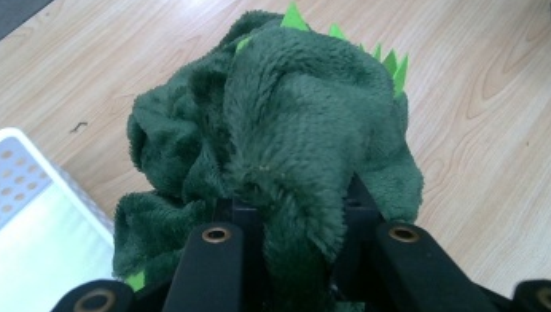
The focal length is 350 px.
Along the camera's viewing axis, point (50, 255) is 0.292 meters out.
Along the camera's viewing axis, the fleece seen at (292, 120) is 0.081 meters out.
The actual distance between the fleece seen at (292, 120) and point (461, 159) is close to 0.287 meters.
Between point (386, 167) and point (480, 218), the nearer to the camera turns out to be point (386, 167).
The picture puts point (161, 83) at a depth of 0.359 meters.
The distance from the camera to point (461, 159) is 0.318 meters.
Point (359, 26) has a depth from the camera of 0.379 meters.
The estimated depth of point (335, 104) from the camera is 0.085 meters.
